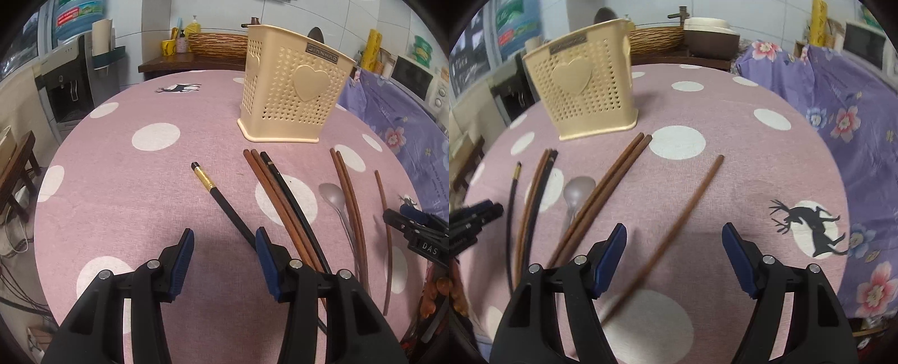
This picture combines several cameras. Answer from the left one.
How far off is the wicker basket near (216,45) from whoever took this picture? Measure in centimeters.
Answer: The range from the camera to the wicker basket near (216,45) is 55.6 cm.
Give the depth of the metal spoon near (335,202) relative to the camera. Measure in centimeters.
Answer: From the lens, the metal spoon near (335,202) is about 17.3 cm away.
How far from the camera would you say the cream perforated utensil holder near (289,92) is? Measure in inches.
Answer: The distance from the camera to the cream perforated utensil holder near (289,92) is 6.8 in.
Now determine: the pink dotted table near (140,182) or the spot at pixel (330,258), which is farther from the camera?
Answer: Comparing the spot at pixel (330,258) and the pink dotted table near (140,182), the more distant object is the pink dotted table near (140,182).
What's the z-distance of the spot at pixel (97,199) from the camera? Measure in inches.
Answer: Measured from the camera, the spot at pixel (97,199) is 5.8 in away.
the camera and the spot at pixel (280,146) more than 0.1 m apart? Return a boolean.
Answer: true
